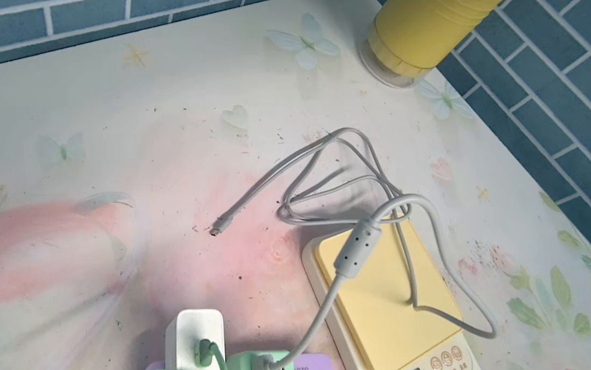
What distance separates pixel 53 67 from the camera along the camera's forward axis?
34.8 cm

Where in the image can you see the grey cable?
(356,244)

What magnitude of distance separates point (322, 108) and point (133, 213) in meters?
0.28

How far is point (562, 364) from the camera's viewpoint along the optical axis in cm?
48.1

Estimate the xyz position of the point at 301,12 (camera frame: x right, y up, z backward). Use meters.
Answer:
(0.003, 0.248, -0.577)

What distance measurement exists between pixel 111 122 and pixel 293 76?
0.822ft

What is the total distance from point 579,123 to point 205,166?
0.55 m

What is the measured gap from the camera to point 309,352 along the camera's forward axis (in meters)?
0.34

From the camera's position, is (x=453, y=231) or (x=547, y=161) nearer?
(x=453, y=231)

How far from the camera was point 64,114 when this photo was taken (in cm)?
33.3

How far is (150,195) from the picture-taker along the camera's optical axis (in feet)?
1.10

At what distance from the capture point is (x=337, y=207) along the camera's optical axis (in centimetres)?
43.4

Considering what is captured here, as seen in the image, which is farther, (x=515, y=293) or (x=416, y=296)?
(x=515, y=293)

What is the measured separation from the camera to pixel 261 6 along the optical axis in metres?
0.54

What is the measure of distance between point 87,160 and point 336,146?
29.5 centimetres

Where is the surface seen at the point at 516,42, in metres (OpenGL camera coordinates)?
(0.320, 0.198, -0.621)

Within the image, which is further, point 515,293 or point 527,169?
point 527,169

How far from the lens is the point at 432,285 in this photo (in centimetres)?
39.6
